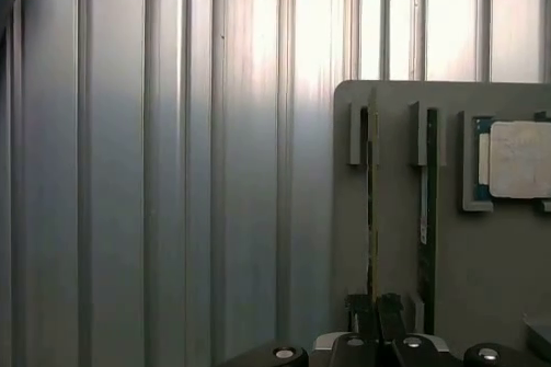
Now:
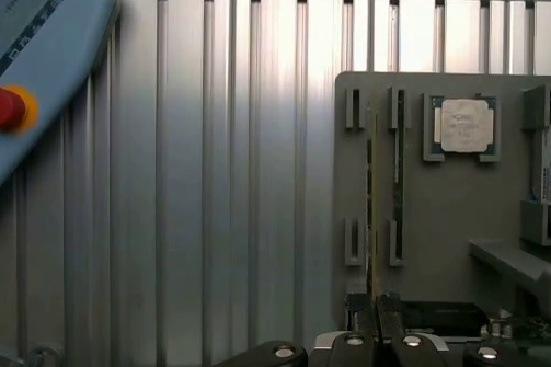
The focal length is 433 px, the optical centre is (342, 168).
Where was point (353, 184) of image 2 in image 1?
[359, 242]
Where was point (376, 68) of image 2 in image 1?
[392, 72]
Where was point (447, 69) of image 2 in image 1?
[493, 75]
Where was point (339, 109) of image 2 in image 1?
[339, 133]
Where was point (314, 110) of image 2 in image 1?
[304, 134]
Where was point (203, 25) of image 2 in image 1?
[144, 12]
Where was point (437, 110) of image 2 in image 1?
[483, 137]
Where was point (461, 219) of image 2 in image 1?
[514, 292]
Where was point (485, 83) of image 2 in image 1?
out of view
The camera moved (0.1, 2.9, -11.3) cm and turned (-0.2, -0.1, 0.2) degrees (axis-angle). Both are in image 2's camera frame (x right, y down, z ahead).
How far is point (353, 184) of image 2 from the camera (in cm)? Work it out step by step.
In image 1: (359, 242)
Lens distortion: small
Corrected for the turn = (359, 242) rotated by (0.2, 0.1, -0.2) degrees = (360, 240)
Disparity in y = 240 - 184 = 56 px
Pixels from centre = 240 - 168 = 72 px
Depth = (focal length * move down - pixels from centre * move ahead) / disparity = (433 * 2.9 - 72 * (-11.3)) / 56 = (1255.7 - (-813.6)) / 56 = 2069.3 / 56 = 37.0 cm
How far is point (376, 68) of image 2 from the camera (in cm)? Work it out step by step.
In image 1: (392, 72)
Lens distortion: small
Corrected for the turn = (392, 72) rotated by (0.2, 0.1, -0.2) degrees = (392, 70)
Disparity in x = 392 - 376 = 16 px
Pixels from centre = 392 - 342 = 50 px
Depth = (focal length * move right - pixels from centre * move ahead) / disparity = (433 * 0.1 - 50 * (-11.3)) / 16 = (43.3 - (-565)) / 16 = 608.3 / 16 = 38.0 cm
